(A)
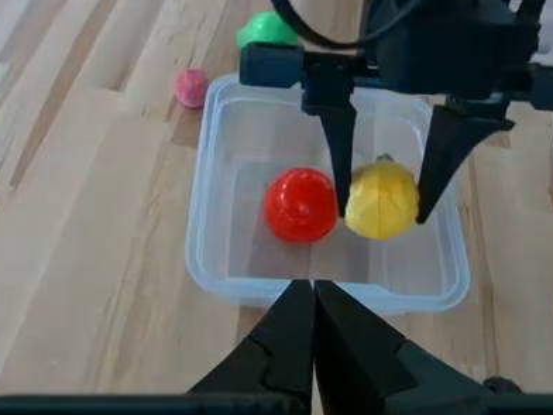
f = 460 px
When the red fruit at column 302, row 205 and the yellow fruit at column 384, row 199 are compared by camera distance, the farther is the red fruit.
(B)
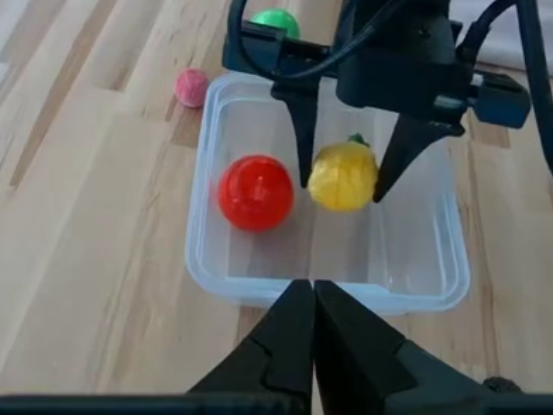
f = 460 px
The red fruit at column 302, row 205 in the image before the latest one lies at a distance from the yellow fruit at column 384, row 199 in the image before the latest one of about 7.1 cm.
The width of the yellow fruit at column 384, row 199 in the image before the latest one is 4.2 cm.
